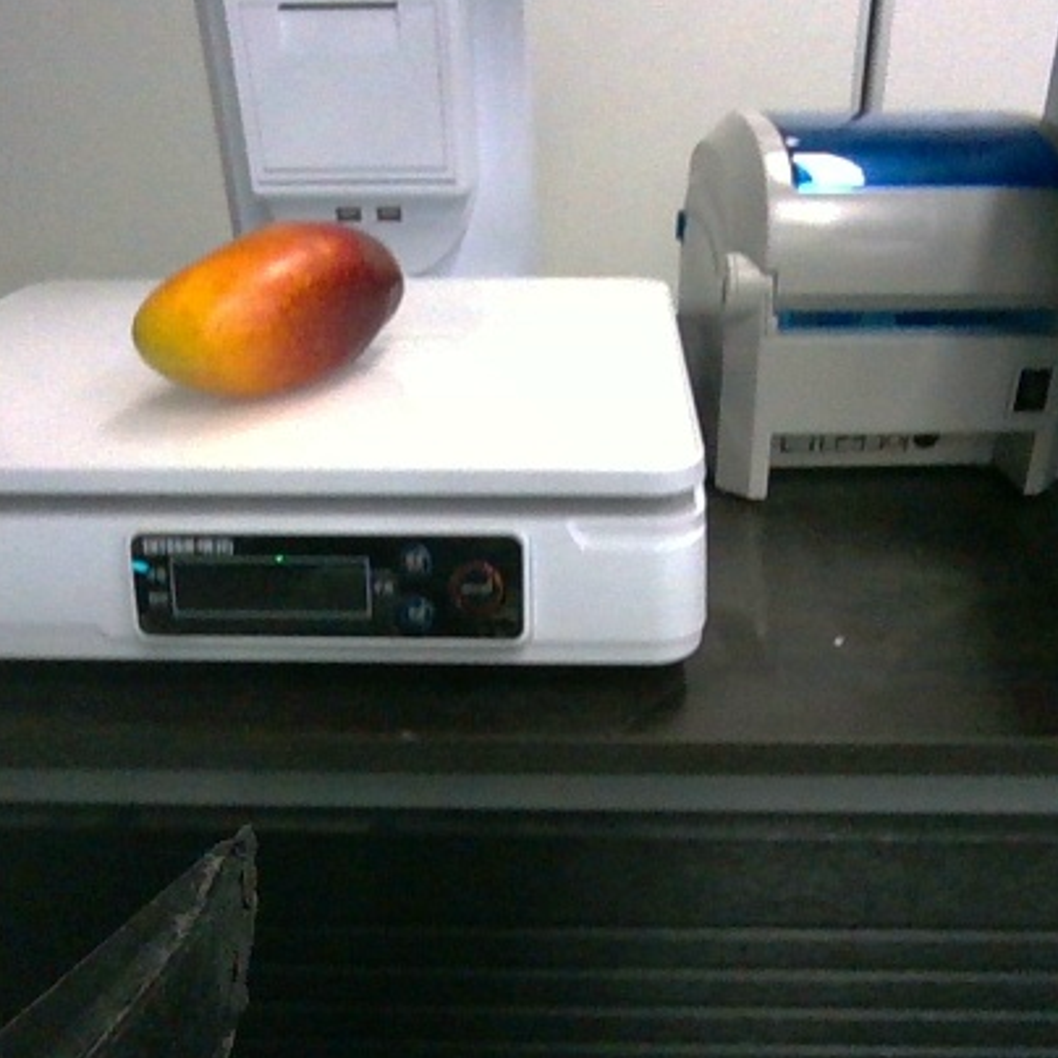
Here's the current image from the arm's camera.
Of the two, the dark red mango and the white label printer, which is closest to the camera? Return JSON.
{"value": "dark red mango"}

What's the minimum gripper opening that fits around the dark red mango, in inches? Return JSON.
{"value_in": 2.2}

How long would a straight line from the white label printer to the dark red mango be, in inches? Return JSON.
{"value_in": 11.2}

